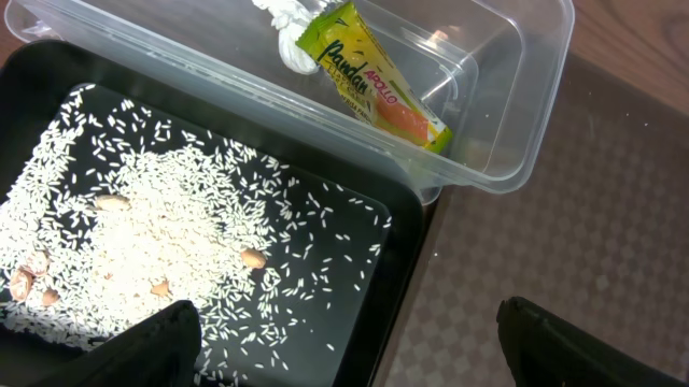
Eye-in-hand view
As shown by the wrist cam, the gripper reaches the black tray at (51, 66) in aim by moving up.
The camera sees the black tray at (51, 66) at a depth of 21.8 centimeters.
The left/right gap between the gripper fingers and the black tray at (51, 66) measures 18.5 centimeters left.
